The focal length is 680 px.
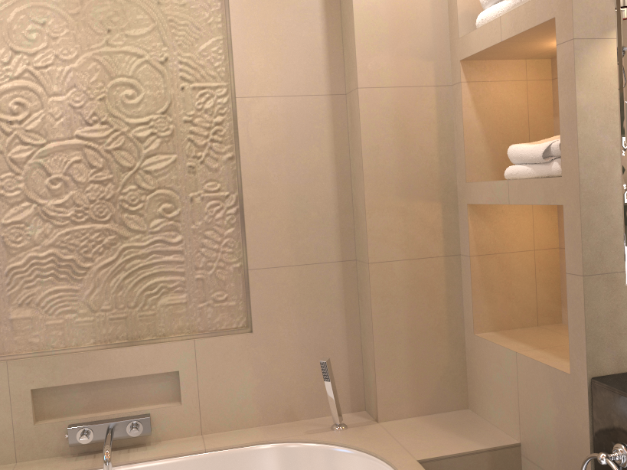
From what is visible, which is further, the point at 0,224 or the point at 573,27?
the point at 0,224

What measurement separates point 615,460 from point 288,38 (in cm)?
177

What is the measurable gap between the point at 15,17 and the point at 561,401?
218cm

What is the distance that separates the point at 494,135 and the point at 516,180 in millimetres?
413

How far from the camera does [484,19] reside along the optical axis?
2292 millimetres

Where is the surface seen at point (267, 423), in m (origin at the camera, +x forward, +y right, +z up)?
(2.59, -0.17, -0.72)

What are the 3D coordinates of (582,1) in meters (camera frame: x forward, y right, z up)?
(1.80, 0.72, 0.62)

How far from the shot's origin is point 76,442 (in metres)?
2.40

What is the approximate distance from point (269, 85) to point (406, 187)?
2.09ft

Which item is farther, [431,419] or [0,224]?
[431,419]

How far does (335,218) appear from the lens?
8.58ft

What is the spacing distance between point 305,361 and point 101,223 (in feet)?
3.01

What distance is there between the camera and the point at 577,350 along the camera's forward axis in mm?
1893

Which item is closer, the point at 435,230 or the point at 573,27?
the point at 573,27

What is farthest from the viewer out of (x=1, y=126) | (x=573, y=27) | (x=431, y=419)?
(x=431, y=419)

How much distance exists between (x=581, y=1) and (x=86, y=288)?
72.8 inches

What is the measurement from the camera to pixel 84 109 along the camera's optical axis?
7.92ft

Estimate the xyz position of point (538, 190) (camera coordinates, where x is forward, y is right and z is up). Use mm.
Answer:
(2023, 675, 132)

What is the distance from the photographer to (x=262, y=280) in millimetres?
2561

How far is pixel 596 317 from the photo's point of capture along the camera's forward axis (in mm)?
1857

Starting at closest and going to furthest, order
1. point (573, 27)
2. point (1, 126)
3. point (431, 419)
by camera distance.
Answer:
point (573, 27), point (1, 126), point (431, 419)

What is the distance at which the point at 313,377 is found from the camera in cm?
262

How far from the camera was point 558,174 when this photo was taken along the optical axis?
1.99 m
